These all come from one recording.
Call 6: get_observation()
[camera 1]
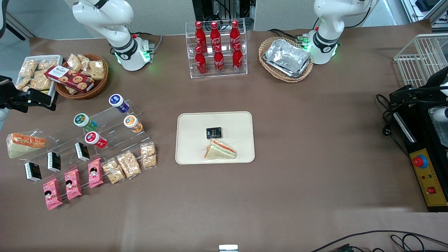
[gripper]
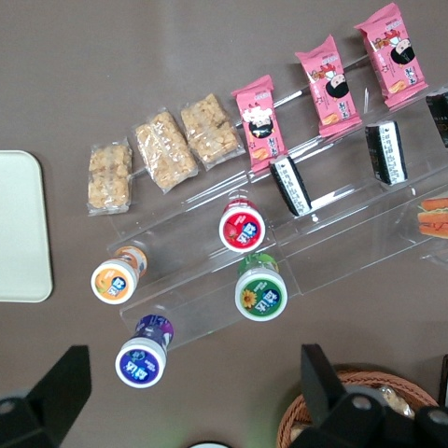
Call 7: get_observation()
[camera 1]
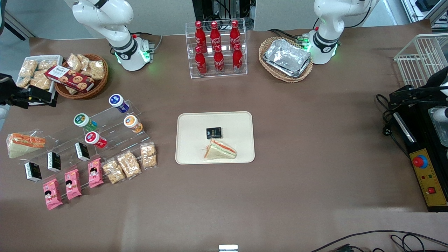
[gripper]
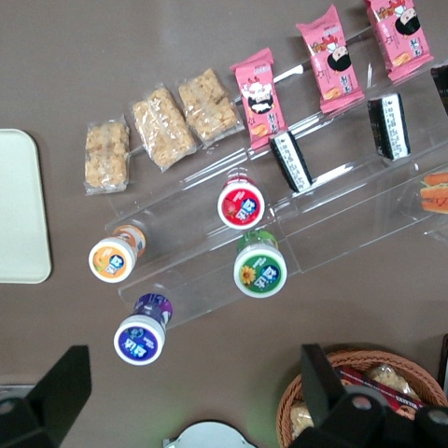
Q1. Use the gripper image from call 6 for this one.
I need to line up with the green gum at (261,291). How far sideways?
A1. right: 0.050 meters

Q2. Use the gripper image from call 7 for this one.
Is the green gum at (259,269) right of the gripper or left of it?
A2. right

